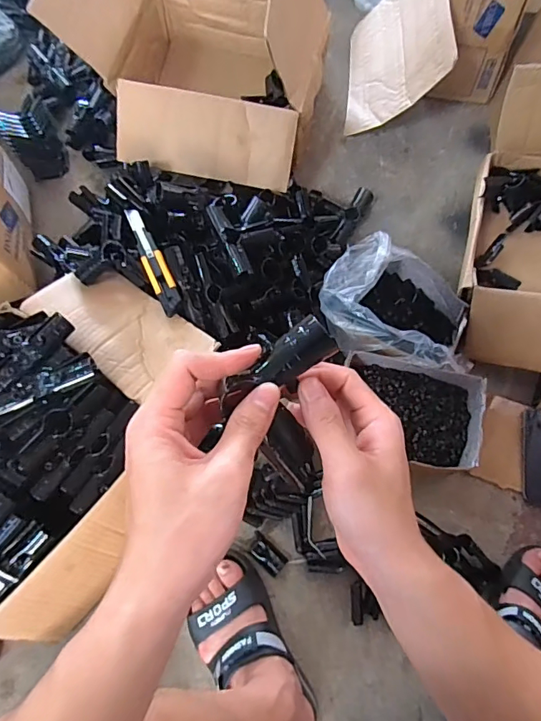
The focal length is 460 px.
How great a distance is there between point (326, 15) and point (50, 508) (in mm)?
968

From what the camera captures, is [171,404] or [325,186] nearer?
[171,404]

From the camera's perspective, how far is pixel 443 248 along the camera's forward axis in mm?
846

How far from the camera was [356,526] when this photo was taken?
0.27 meters

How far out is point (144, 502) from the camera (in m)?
0.24

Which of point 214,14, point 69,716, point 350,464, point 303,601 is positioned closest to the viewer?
point 69,716

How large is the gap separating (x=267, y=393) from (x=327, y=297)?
45.0cm

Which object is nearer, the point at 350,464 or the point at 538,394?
the point at 350,464

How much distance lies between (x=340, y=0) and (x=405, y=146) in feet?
1.40

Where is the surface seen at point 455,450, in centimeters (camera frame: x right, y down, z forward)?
(28.2, 13.7, 67.9)

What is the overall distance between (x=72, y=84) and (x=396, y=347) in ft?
2.80

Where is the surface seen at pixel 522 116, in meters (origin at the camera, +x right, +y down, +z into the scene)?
(0.396, -0.382, 0.693)

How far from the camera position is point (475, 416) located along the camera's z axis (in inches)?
26.01

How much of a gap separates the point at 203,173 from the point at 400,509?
28.78 inches

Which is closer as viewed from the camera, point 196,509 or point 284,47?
point 196,509

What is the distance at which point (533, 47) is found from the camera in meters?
0.88

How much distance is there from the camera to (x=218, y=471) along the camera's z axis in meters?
0.24

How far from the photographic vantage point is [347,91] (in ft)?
3.30

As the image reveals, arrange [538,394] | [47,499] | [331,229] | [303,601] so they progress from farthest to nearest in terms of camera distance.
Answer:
[331,229], [538,394], [303,601], [47,499]

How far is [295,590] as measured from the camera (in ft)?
2.20

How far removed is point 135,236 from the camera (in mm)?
741

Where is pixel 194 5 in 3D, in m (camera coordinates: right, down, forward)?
(-0.147, -0.712, 0.952)

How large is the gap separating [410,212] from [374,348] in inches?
13.98
